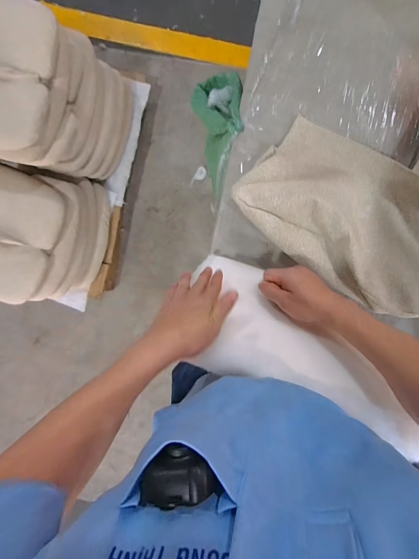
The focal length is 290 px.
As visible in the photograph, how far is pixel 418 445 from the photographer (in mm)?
366

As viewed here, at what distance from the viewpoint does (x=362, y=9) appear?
48.7 centimetres

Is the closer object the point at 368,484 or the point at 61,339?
the point at 368,484

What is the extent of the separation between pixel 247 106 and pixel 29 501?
0.648 metres

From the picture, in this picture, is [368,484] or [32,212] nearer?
[368,484]

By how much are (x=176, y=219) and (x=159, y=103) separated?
1.820ft

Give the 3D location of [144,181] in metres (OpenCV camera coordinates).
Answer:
(-0.290, -0.488, 1.404)

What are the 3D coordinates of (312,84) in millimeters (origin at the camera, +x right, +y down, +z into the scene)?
(212, -398, 519)

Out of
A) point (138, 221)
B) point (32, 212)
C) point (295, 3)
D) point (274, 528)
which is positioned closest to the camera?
point (274, 528)

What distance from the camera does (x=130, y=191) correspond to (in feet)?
4.595

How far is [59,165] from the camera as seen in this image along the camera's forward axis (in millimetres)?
1049

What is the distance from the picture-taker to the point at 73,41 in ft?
3.012

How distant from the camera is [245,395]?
1.180ft

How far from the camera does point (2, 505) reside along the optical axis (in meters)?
0.286

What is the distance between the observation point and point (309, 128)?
1.707 ft

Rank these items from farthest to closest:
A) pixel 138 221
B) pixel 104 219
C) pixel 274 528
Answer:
pixel 138 221 → pixel 104 219 → pixel 274 528

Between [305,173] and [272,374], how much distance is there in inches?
14.58

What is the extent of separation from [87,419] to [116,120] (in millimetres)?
1188

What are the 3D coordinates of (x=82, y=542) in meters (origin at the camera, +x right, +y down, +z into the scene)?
(-0.074, 0.160, 0.206)

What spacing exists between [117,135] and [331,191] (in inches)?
41.19

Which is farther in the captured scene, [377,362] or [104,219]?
[104,219]

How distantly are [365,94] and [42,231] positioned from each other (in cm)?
109.0

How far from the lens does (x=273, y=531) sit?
0.189 m
